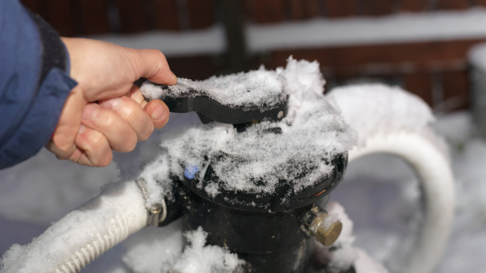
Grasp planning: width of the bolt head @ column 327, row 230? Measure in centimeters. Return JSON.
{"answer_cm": 2.3}

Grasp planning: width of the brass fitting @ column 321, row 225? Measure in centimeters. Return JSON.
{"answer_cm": 2.1}

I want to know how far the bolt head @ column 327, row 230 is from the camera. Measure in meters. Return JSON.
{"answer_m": 0.505}

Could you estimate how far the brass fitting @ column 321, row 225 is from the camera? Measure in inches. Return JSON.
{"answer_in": 19.9}

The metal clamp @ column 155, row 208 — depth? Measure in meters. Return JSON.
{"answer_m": 0.507}

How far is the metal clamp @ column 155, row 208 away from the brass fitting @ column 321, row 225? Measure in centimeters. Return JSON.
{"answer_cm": 13.6}

